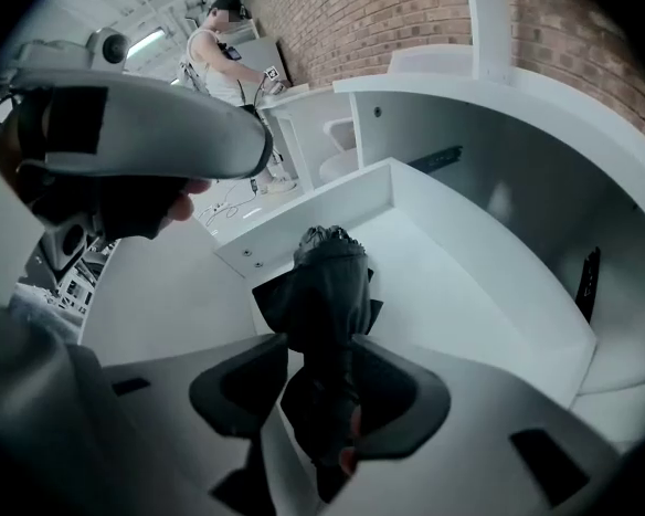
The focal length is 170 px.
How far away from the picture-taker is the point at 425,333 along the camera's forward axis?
158mm

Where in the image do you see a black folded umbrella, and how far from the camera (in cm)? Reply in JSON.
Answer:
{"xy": [326, 290], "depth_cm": 12.9}

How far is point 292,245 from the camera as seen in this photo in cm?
25.7

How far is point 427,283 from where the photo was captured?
0.618 feet

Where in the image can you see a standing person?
(220, 55)

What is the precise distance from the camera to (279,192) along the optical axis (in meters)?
1.55

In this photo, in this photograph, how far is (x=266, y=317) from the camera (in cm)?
12.3

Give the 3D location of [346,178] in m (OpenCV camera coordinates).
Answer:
(0.034, -0.111, 0.220)

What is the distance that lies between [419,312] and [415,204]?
0.489 feet

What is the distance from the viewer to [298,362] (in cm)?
17.4

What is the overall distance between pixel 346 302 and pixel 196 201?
3113 mm

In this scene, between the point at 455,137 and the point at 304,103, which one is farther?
the point at 304,103

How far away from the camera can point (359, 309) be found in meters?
0.14

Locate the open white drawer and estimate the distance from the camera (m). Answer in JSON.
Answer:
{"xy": [463, 272], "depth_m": 0.181}

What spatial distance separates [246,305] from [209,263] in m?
0.08

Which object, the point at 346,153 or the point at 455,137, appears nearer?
the point at 455,137

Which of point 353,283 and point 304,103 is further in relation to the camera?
point 304,103

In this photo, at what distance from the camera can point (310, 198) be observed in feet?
0.70

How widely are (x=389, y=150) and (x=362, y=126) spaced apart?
0.07m

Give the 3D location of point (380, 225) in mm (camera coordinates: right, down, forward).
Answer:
(92, -51, 257)
